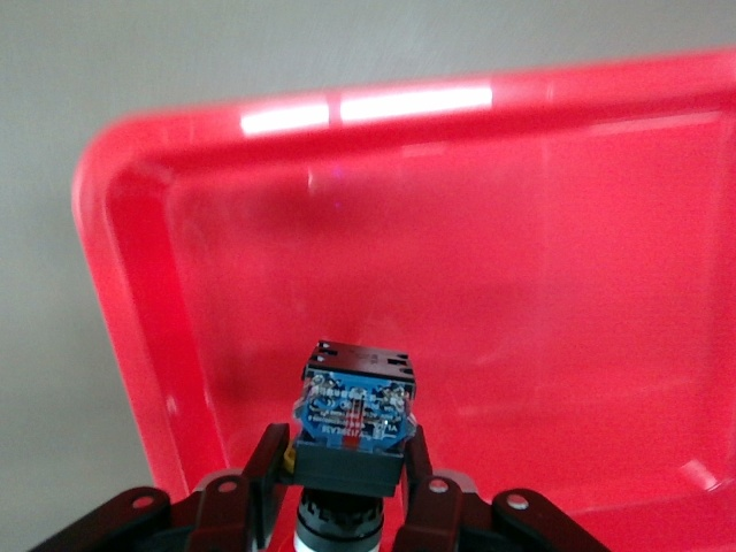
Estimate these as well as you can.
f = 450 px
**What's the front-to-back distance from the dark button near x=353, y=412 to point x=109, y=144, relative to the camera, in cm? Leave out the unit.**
3

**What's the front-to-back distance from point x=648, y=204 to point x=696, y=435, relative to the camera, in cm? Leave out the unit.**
4

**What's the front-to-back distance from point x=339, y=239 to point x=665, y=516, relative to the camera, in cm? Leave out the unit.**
5

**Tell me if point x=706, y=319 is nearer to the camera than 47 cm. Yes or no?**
yes

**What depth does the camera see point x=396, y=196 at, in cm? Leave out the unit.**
21

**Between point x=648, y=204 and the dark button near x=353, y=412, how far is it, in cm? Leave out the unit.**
18

